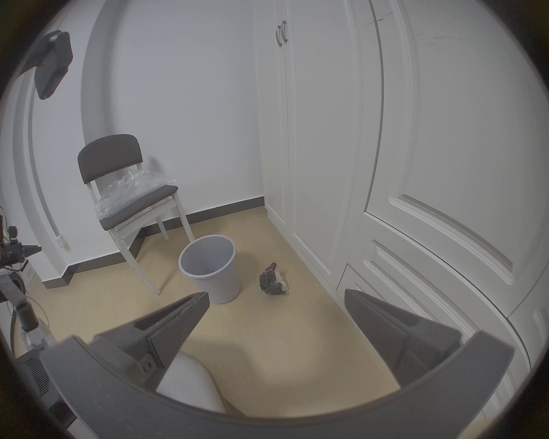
What's the depth of the spot at (305, 218) in this frame?
Answer:
The camera is 61.7 centimetres from the spot at (305, 218).
Find the depth of the spot at (314, 337).
Answer:
The depth is 45.0 centimetres.
The spot at (355, 135) closer than the spot at (222, 172)? (Y/N)
Answer:
Y
What's the depth to the spot at (226, 193)?
Answer:
I'd say 117.1 centimetres.
Depth estimate for the spot at (196, 346), please.
Answer:
It's roughly 41.7 centimetres from the lens.
